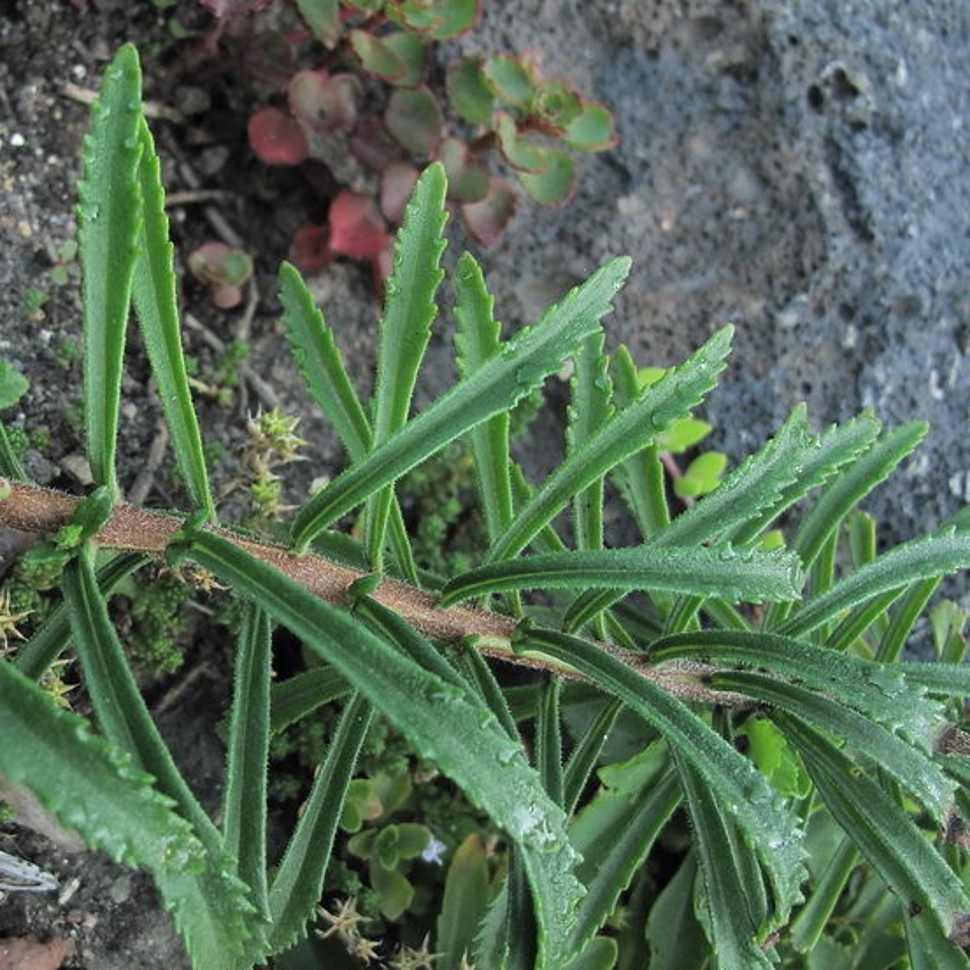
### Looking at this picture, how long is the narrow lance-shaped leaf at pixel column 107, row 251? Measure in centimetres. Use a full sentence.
The longest side of the narrow lance-shaped leaf at pixel column 107, row 251 is approximately 6.2 cm.

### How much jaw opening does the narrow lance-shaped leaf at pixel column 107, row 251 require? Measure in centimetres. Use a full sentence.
The narrow lance-shaped leaf at pixel column 107, row 251 measures 0.8 cm across.

